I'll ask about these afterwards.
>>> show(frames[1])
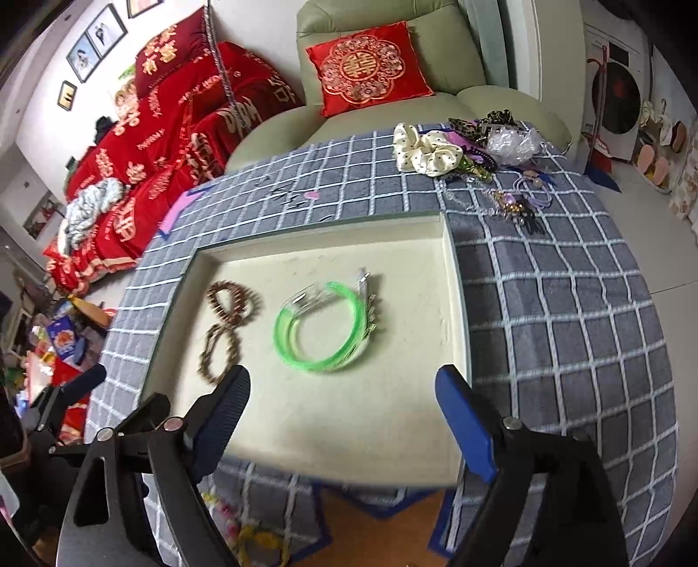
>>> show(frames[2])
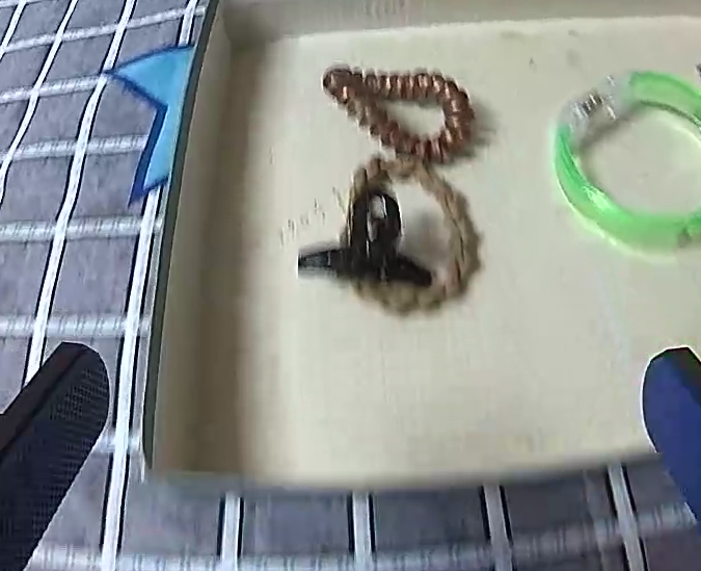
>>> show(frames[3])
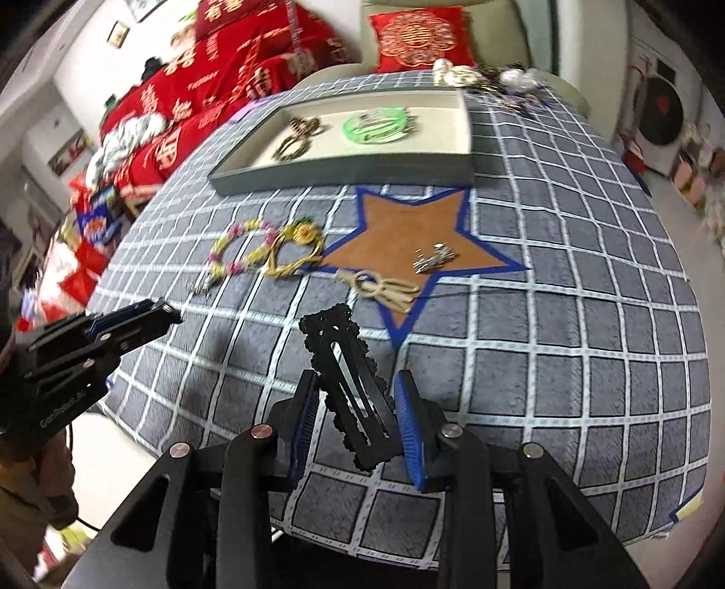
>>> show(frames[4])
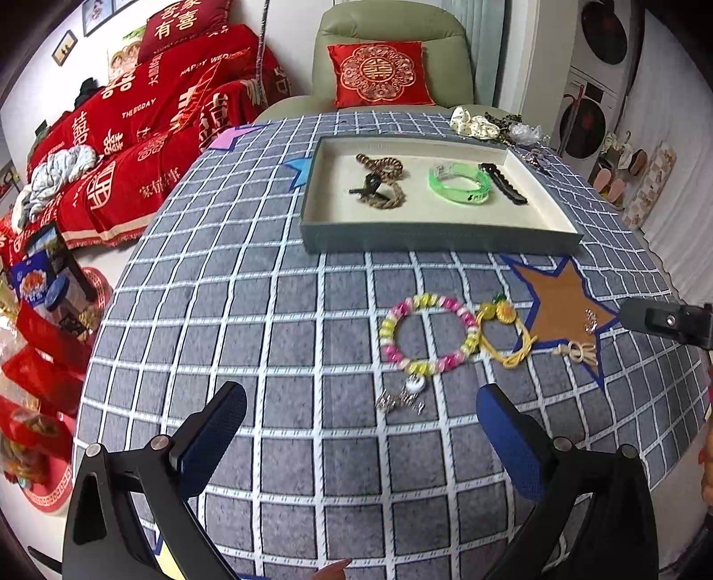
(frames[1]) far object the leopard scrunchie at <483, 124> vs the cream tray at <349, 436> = The leopard scrunchie.
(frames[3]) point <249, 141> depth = 323 millimeters.
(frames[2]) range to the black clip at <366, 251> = 208 millimeters.
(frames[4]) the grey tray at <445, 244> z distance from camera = 231 millimeters.
